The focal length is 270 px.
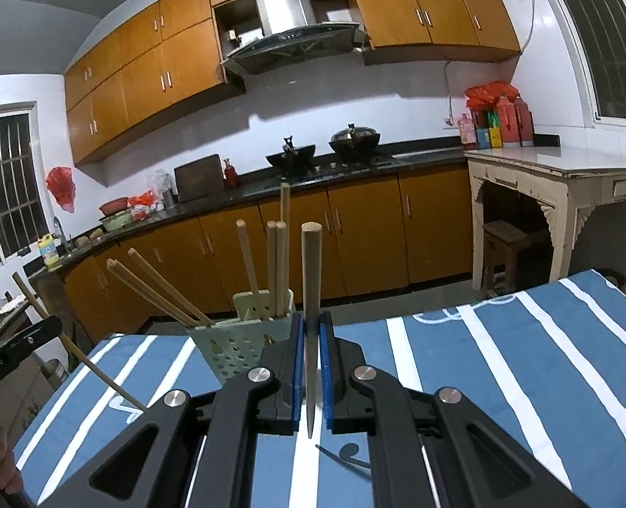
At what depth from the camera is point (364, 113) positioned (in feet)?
5.54

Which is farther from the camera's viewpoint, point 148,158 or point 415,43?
point 148,158

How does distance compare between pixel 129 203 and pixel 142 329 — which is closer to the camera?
pixel 142 329

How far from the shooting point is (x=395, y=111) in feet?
5.44

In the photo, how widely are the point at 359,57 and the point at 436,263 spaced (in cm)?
148.4

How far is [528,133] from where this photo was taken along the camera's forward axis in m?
1.27

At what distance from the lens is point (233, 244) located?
1.53 m

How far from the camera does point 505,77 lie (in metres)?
1.37

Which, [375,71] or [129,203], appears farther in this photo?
[129,203]

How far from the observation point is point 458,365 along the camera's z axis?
31.5cm

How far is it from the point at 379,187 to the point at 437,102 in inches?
37.85

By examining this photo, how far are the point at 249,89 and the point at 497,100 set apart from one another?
1.74 meters

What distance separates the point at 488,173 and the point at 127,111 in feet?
7.41

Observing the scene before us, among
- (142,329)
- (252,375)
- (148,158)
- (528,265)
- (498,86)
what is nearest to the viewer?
(252,375)

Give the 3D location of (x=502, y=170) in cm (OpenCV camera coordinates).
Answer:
(75.5, -32.8, 86.0)

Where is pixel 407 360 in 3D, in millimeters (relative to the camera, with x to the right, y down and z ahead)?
(136, 153, 354)

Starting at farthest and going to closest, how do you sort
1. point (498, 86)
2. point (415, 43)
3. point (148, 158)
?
point (148, 158) → point (498, 86) → point (415, 43)

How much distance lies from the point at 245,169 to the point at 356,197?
0.96m

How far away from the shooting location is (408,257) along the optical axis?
1.47 m

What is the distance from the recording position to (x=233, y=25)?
1438mm

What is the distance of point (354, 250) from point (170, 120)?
1.69 meters

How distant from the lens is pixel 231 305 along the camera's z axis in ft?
5.60

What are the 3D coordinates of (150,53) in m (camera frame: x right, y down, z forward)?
(-1.127, -1.392, 1.259)
